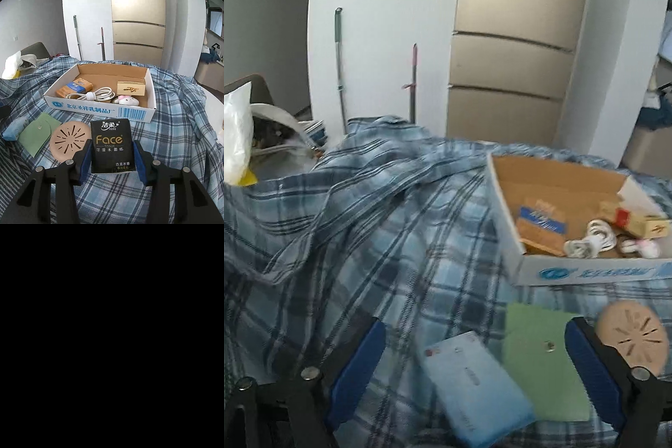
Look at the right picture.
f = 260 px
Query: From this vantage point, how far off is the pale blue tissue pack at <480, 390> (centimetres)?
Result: 12.0 cm
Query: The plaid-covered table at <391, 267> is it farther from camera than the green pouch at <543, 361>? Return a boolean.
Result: true
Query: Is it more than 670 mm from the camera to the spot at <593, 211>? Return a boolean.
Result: false
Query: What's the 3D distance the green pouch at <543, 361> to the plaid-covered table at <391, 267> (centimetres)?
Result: 15.3 cm
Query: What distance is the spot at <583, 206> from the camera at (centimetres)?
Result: 32.8 cm
